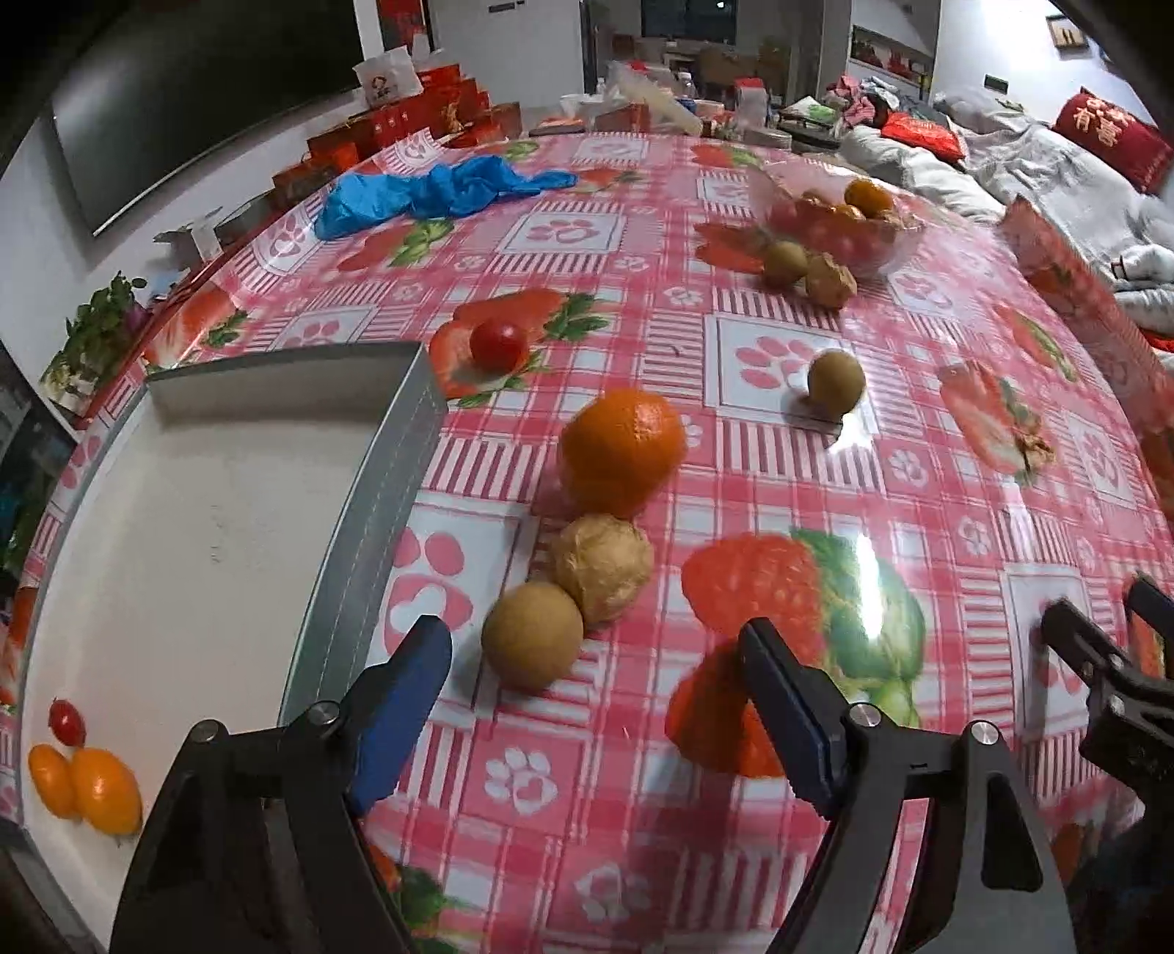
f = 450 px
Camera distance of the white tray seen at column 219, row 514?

5.8 inches

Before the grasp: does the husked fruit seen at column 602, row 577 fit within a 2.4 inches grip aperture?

yep

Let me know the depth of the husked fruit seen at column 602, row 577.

4.3 inches

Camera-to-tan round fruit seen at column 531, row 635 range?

4.0 inches

